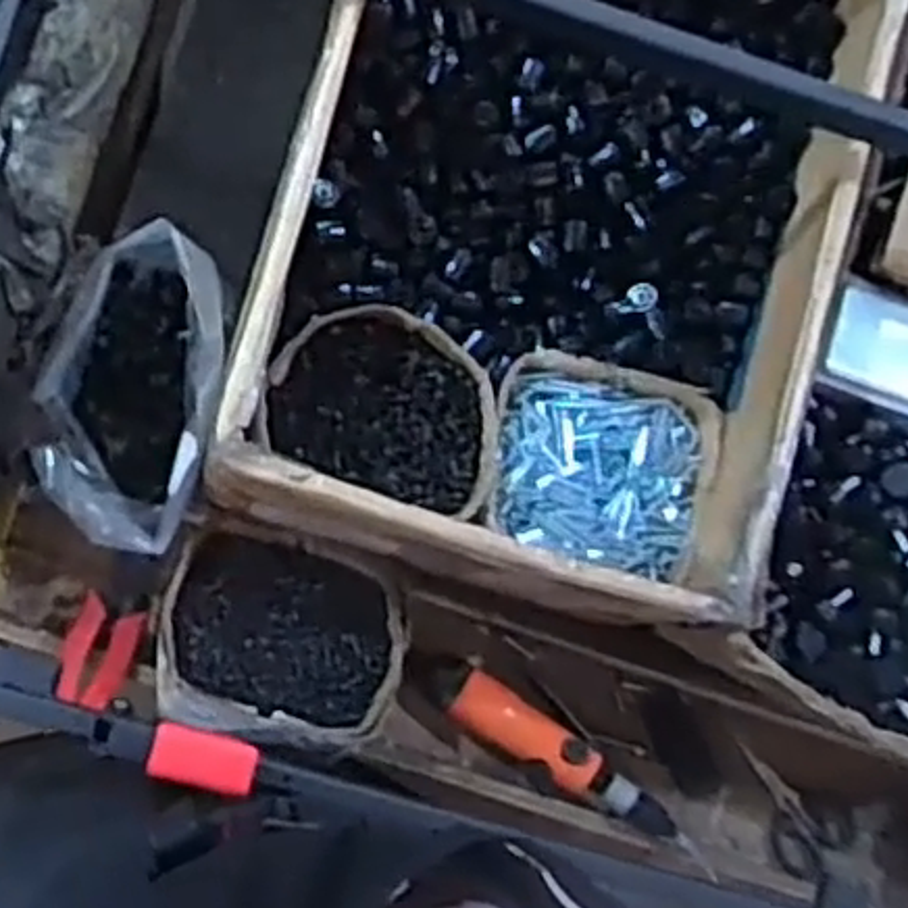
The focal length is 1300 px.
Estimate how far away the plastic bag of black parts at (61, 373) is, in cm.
88.2
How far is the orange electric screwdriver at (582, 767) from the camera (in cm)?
95.3
